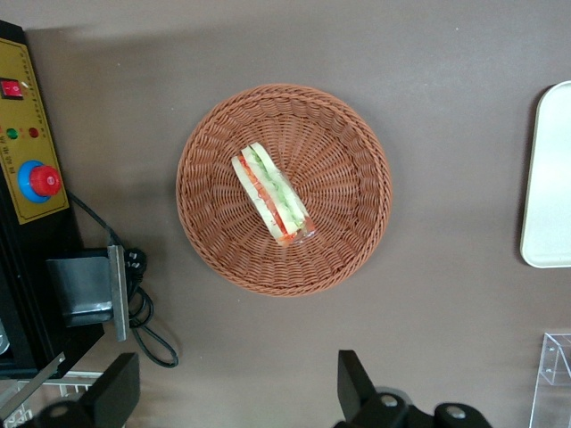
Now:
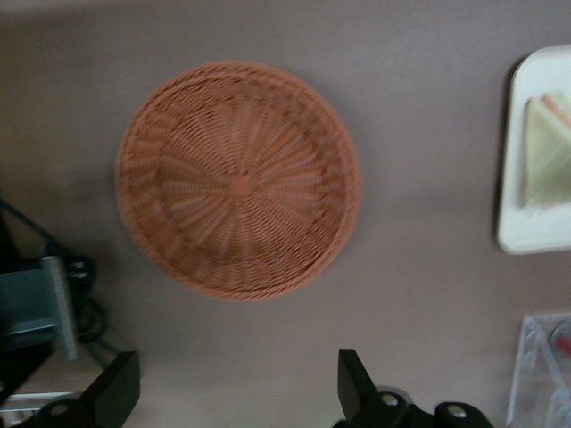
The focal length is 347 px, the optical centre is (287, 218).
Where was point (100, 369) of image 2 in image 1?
[142, 354]
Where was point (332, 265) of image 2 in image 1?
[361, 270]
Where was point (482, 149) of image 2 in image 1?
[507, 169]
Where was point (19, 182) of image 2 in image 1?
[90, 180]
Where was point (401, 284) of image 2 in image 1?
[425, 292]
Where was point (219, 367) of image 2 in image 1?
[249, 360]
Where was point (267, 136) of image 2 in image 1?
[309, 150]
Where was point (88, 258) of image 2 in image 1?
[141, 251]
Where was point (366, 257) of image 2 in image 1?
[393, 264]
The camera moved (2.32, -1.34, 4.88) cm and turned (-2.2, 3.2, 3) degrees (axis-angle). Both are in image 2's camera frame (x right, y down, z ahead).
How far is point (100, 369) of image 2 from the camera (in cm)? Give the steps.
Match in image 1: (142, 354)
Lens distortion: small
Corrected for the turn = (142, 354) rotated by (2.2, -3.2, -3) degrees = (128, 350)
Shift in x = 128 - 100 = 28 px
Pixels from centre = 128 - 287 = -159 px
Depth = (focal length × move right - pixels from centre × move ahead) / shift = (347 × 2.32 - (-159) × 4.88) / 28 = (805.04 - (-775.92)) / 28 = 1580.96 / 28 = 56.5 cm
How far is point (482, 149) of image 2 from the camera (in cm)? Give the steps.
Match in image 1: (507, 169)
Lens distortion: small
Corrected for the turn = (507, 169) rotated by (2.2, -3.2, -3) degrees = (479, 146)
Shift in x = 479 - 482 = -3 px, too small to triangulate
Depth by eye ≈ 45.7 cm
